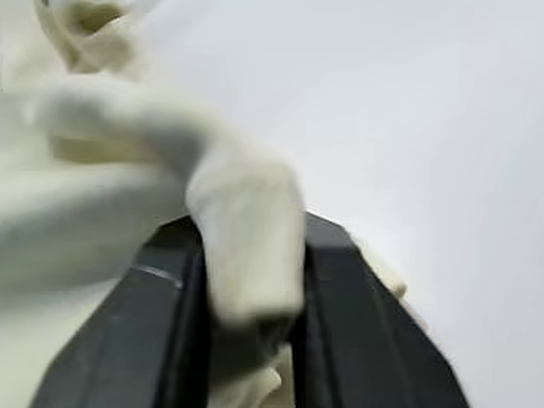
The scene depth at pixel (200, 258) is 69 mm.
Pixel (139, 207) and pixel (242, 296) are 42 mm apart.
The distance between the lens and pixel (206, 203) is 71 mm.
Pixel (242, 296) appears at a camera distance of 66 mm.
Between pixel (351, 269) and pixel (139, 207), the lens is nearest to pixel (351, 269).
The estimated depth of pixel (226, 174) from the camera is 73 mm.
Looking through the camera, pixel (381, 299) is about 65 mm away.
